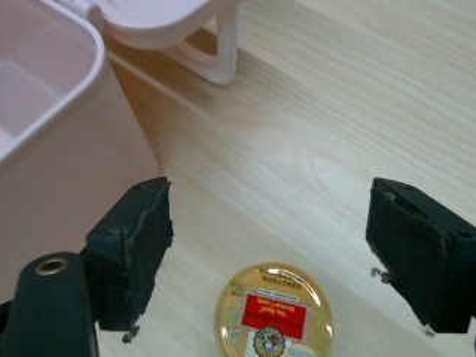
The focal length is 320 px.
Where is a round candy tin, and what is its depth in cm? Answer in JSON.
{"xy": [272, 319], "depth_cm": 18.7}
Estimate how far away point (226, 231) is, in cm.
23.3
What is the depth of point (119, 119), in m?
0.16
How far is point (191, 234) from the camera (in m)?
0.23
